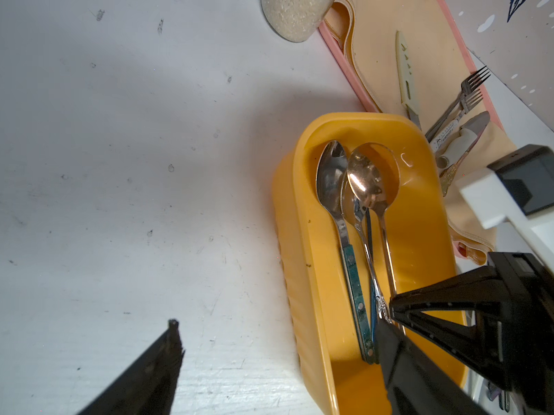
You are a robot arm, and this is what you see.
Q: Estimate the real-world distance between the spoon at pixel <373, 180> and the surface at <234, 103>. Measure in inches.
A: about 5.9 in
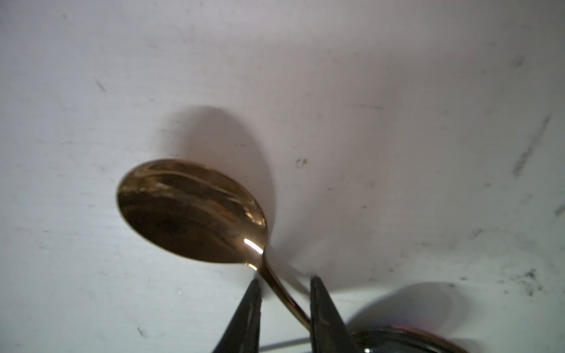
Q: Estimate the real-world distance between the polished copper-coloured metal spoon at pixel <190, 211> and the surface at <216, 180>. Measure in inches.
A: about 0.5 in
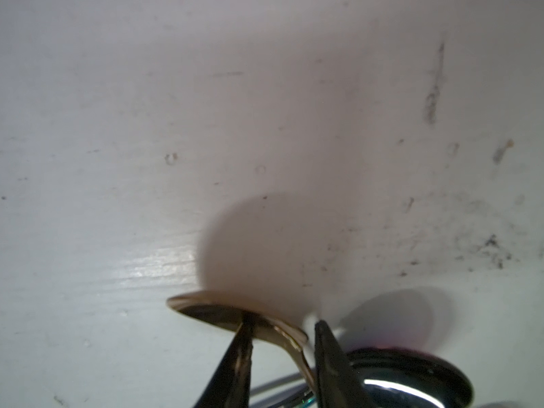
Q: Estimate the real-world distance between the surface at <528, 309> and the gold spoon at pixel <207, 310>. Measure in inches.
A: about 5.3 in
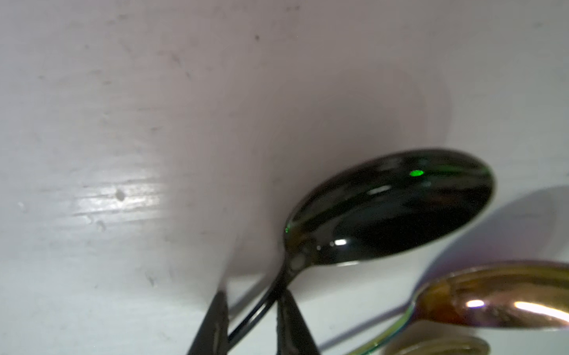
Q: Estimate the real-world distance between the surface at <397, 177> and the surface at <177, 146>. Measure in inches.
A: about 2.1 in
